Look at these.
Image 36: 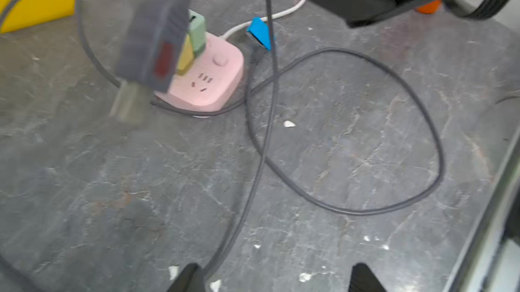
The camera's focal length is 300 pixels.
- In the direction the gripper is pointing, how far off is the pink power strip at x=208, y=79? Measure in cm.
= 26.8
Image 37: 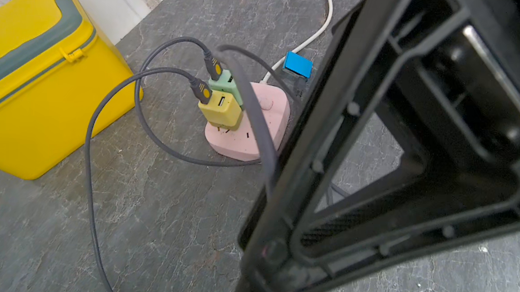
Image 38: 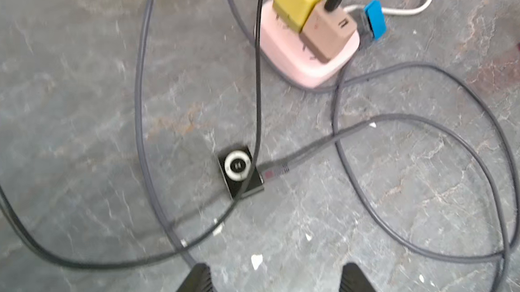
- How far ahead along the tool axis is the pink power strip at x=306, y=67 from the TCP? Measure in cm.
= 22.0
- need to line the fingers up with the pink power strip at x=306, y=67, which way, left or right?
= right
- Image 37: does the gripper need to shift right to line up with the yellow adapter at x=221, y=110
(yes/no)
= No.
